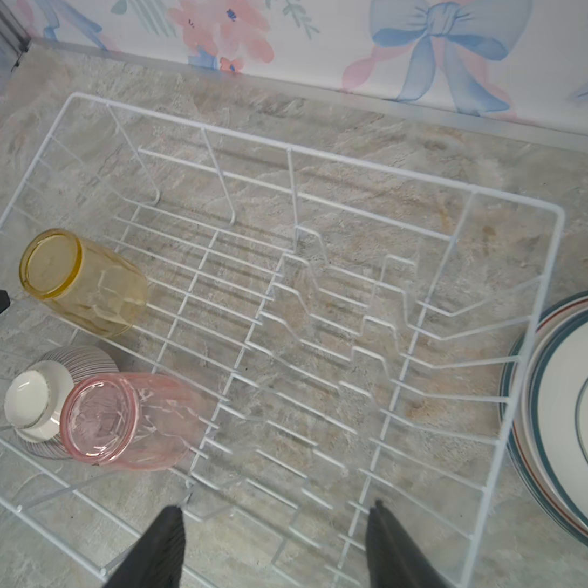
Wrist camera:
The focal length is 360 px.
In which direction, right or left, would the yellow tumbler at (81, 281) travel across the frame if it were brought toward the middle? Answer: right
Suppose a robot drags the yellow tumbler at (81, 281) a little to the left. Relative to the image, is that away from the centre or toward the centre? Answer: away from the centre
